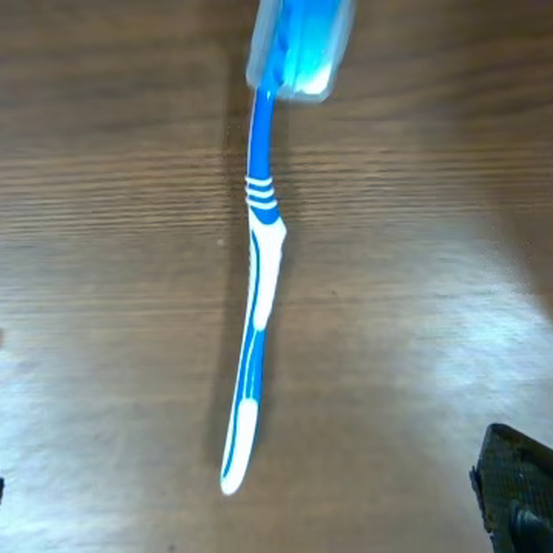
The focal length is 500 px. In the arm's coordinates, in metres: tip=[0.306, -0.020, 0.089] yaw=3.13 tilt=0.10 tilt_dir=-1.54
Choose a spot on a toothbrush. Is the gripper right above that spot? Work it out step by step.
Toothbrush: at (303, 25)
Spot straight below the gripper: (239, 280)
Error right in the image ≈ 0.017 m
Error up in the image ≈ 0.082 m
Image right, in the arm's axes = (cos(yaw), sin(yaw)) = (cos(3.13), sin(3.13)) = (-1.000, 0.012)
Image up, in the arm's axes = (-sin(yaw), cos(yaw)) = (-0.012, -1.000)
Move = error right × image right + error up × image up = 0.017 × (-1.000, 0.012) + 0.082 × (-0.012, -1.000) = (-0.018, -0.082) m
New position = tip + move = (0.306, -0.020) + (-0.018, -0.082) = (0.288, -0.102) m
Distance to move = √((-0.018)² + (-0.082)²) = 0.084 m
Lined up (within 0.02 m)? 0.084 ≥ 0.02, so no
